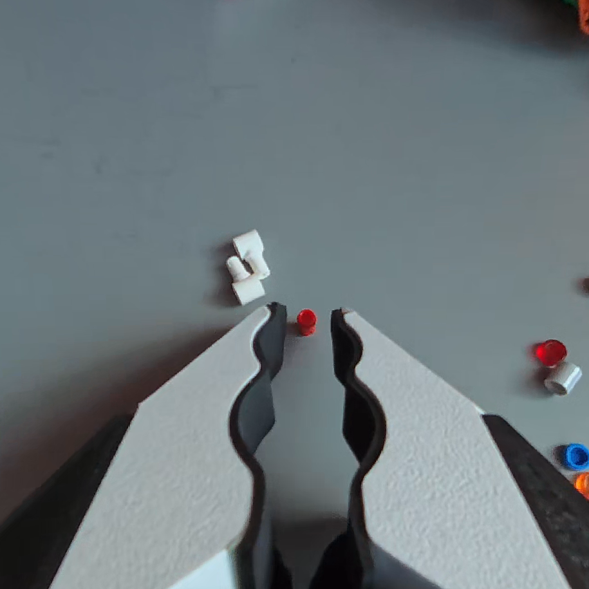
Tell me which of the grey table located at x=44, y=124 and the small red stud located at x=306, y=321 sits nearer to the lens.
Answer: the small red stud
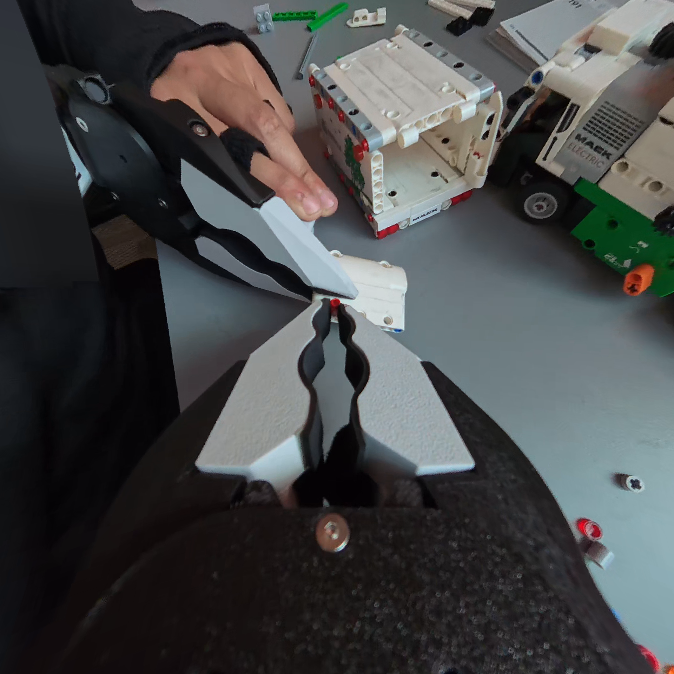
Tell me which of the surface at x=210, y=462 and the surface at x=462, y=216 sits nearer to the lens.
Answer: the surface at x=210, y=462
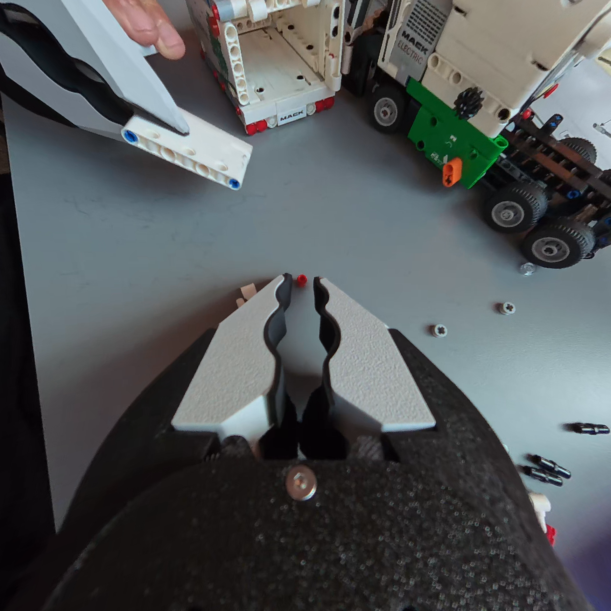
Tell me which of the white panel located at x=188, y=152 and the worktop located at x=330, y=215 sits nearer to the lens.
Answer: the white panel
